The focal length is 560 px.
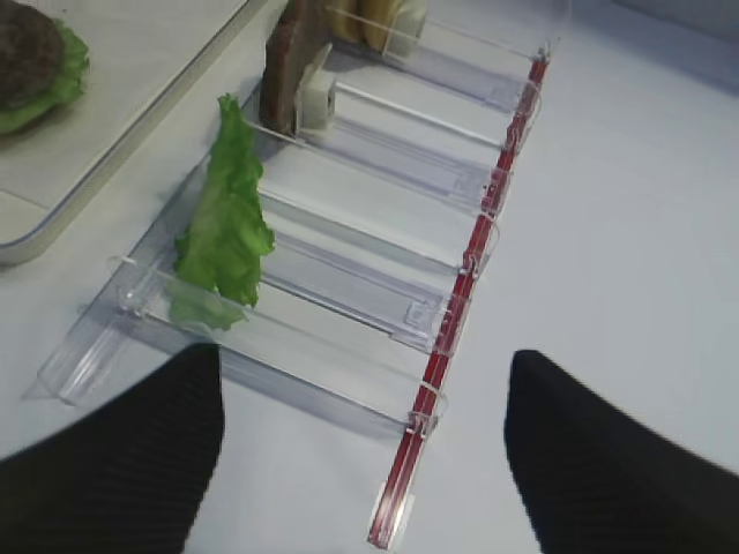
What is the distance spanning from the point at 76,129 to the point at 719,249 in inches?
17.19

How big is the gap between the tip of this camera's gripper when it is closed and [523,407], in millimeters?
32

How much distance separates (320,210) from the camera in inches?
14.30

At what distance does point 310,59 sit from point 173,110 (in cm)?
11.1

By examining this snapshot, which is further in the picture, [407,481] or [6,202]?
[6,202]

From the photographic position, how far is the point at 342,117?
0.410 m

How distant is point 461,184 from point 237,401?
207 mm

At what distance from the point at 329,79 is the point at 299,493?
0.245 metres

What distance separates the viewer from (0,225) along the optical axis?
323 mm

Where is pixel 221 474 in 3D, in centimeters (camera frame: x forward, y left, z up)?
(27.0, 7.2, -10.3)

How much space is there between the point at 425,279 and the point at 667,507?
28.1cm

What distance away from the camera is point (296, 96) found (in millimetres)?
348

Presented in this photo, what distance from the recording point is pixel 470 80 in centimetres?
45.0

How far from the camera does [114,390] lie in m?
0.286

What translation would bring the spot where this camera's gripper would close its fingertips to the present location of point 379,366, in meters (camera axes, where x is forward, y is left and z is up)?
(0.188, -0.004, -0.034)

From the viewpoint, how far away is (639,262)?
1.227 ft

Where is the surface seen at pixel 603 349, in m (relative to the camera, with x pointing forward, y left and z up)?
(0.336, -0.136, -0.053)

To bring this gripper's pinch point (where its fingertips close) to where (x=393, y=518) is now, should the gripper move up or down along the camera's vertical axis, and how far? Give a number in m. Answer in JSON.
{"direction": "down", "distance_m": 0.098}

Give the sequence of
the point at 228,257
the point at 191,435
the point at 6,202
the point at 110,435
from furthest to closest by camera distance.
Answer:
the point at 6,202 > the point at 228,257 > the point at 191,435 > the point at 110,435

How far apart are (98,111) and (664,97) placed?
0.435 m

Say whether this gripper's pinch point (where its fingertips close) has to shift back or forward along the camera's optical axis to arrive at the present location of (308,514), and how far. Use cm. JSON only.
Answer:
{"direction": "forward", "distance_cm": 14.4}

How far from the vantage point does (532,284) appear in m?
0.354

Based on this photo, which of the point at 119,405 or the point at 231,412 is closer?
the point at 119,405

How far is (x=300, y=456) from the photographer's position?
0.280m

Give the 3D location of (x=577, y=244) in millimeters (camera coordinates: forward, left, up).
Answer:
(376, -136, 10)

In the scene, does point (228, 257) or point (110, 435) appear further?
point (228, 257)

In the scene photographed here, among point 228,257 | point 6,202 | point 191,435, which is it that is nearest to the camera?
point 191,435
